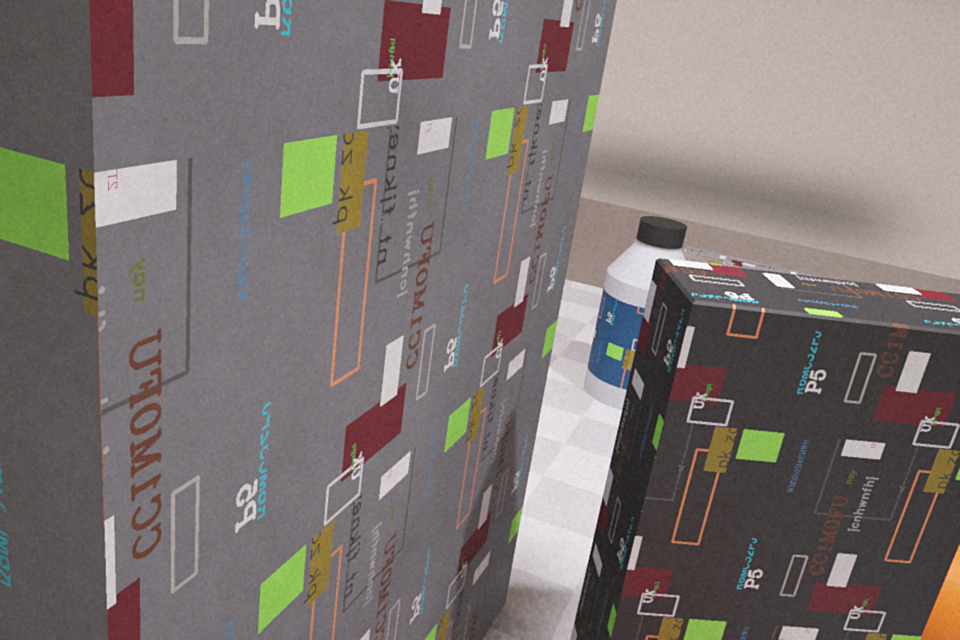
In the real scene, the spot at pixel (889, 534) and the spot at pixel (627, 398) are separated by 3.2 inches, point to point.
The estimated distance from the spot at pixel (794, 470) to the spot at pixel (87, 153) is 7.6 inches.
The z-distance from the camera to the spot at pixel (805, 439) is 8.7 inches.
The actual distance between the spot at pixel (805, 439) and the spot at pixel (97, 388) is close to 7.1 inches.
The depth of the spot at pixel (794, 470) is 8.8 inches.
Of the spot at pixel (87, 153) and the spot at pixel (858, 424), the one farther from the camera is the spot at pixel (858, 424).
